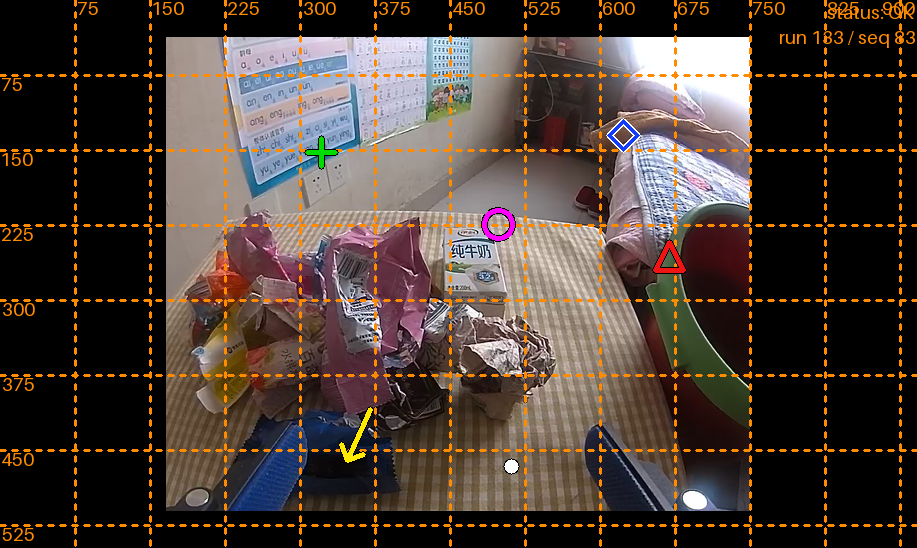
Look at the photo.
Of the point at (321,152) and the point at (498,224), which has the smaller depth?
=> point at (498,224)
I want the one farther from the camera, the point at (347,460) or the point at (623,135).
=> point at (623,135)
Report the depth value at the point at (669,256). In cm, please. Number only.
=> 25.0
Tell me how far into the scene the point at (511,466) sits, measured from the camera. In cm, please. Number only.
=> 19.9
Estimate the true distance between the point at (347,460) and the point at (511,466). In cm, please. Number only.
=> 10.8
